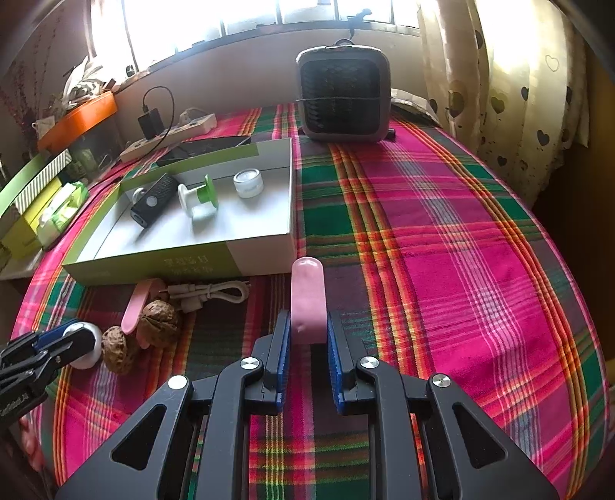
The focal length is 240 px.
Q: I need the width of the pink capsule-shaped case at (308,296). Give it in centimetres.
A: ~1.8 centimetres.
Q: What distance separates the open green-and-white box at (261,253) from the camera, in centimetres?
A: ~13.9 centimetres.
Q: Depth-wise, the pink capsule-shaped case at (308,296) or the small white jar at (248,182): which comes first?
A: The pink capsule-shaped case.
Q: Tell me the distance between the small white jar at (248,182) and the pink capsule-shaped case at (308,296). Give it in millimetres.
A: ~137 millimetres.
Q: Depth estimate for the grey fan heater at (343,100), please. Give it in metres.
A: ~0.232 metres.
